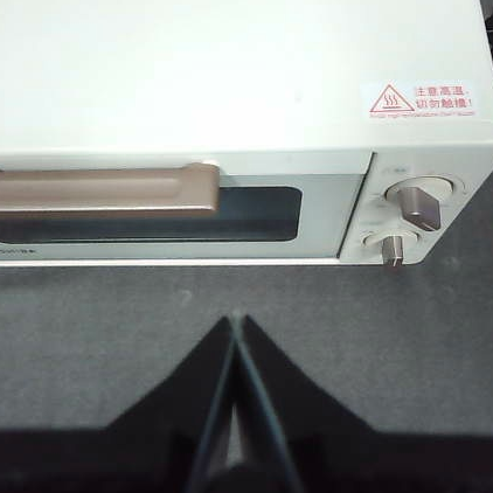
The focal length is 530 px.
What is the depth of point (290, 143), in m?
0.257
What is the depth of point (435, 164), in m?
0.268
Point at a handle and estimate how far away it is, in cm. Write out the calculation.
Pixel: (139, 193)
Edge pixels: (86, 171), (86, 216)
Span in the image = 216 - 171 = 45 px
Real span ≈ 2.4 cm
Depth = focal length · real span / span in the image = 530 · 2.4 / 45 = 28.3 cm
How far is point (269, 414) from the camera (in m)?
0.085
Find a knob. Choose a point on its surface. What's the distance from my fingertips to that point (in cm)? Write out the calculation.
Where the fingertips would meet: pixel (237, 328), depth ≈ 13.4 cm
Knob: pixel (419, 196), depth ≈ 29.3 cm
Ahead = object depth - fingertip depth = 29.3 - 13.4 = 15.9 cm
Right of the fingertips ≈ 10.1 cm
Down from the fingertips ≈ -4.3 cm
Straight-line distance = √(ahead² + right² + down²) = √(15.9² + 10.1² + (-4.3)²) = 19.3 cm
